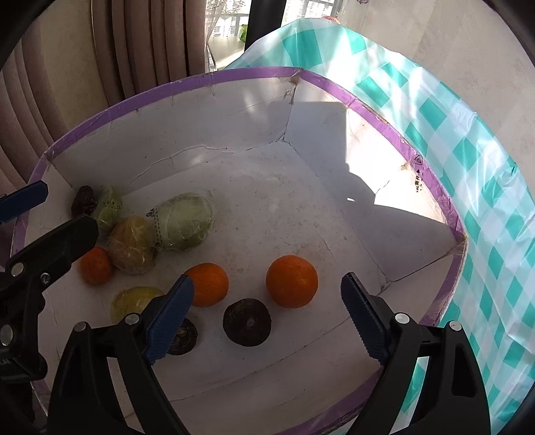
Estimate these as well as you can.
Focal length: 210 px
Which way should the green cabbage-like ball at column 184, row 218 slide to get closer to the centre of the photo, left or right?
Right.
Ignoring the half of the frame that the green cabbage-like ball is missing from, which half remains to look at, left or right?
Left.
